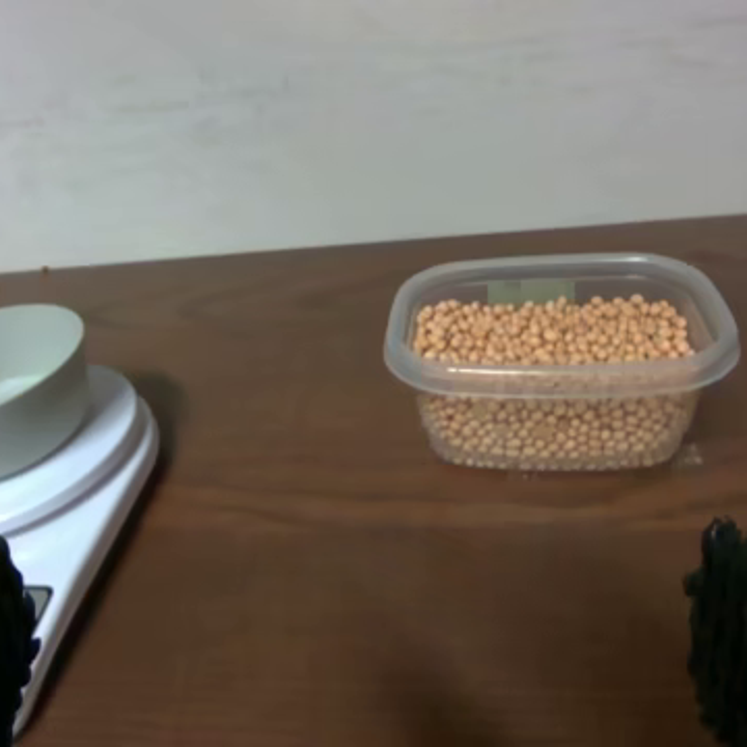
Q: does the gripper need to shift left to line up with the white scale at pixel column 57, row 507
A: Yes
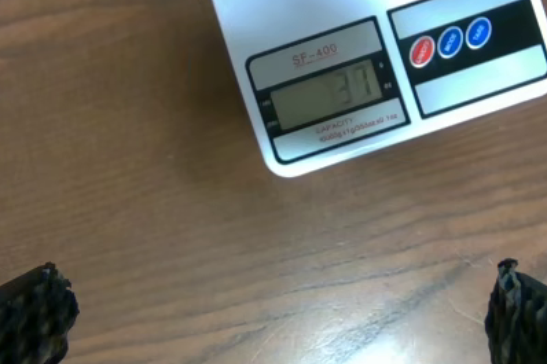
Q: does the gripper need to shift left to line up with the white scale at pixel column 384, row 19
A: No
